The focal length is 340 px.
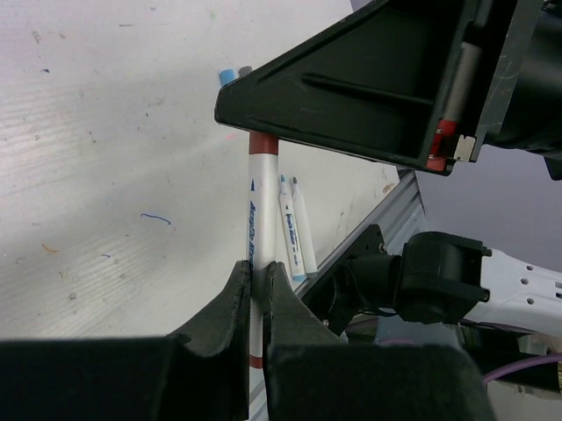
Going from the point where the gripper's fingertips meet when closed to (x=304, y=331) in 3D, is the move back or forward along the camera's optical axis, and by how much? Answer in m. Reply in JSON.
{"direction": "back", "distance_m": 0.070}

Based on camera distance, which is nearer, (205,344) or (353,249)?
(205,344)

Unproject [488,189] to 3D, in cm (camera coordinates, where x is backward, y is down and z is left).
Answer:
(-57.9, -4.0, -34.5)

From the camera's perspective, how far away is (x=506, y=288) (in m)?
0.312

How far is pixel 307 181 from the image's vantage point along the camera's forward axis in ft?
1.314

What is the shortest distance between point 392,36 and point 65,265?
21.7cm

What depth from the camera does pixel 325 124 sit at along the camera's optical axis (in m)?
0.127

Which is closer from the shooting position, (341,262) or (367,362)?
(367,362)

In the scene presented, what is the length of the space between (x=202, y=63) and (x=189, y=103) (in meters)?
0.044

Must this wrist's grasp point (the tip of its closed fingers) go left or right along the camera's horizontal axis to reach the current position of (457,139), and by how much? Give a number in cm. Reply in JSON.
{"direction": "right", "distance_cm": 7.1}

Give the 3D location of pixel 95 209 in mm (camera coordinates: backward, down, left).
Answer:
(-224, -3, 126)

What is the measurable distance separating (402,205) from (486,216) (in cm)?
15.2

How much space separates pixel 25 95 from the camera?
0.201 meters

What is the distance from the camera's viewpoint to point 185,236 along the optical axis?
10.76 inches

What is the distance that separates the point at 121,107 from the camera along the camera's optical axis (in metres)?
0.243

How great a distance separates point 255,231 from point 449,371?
0.109m

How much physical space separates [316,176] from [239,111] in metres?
0.293

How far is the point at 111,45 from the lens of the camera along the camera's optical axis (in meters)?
0.241

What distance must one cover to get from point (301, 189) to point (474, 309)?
0.687 feet

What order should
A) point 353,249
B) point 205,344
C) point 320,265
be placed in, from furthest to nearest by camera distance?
point 353,249 > point 320,265 > point 205,344

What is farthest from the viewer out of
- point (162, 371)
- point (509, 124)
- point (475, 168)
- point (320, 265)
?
point (475, 168)

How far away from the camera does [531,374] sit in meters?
0.665

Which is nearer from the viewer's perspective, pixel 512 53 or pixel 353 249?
pixel 512 53

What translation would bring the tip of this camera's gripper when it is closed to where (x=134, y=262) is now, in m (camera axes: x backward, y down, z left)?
(-0.092, 0.011, 0.099)

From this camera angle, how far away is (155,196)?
257 millimetres

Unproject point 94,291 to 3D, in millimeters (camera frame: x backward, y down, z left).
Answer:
(-219, 51, 124)

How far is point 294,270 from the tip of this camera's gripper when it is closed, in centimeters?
21.3
